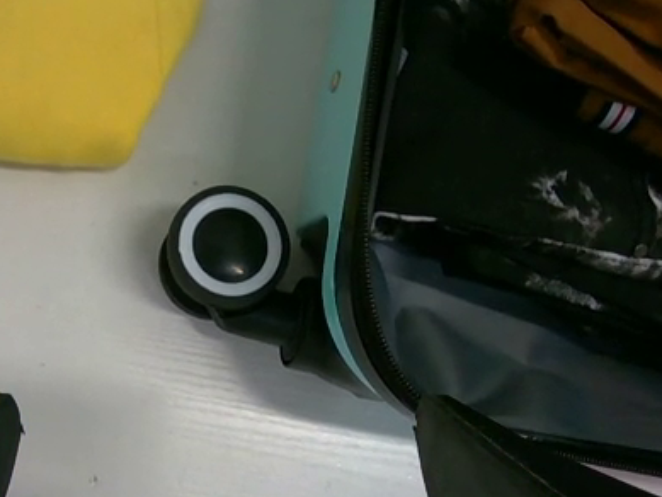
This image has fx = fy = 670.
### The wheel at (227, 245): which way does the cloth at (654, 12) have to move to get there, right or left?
left

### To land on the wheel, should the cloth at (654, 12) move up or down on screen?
down

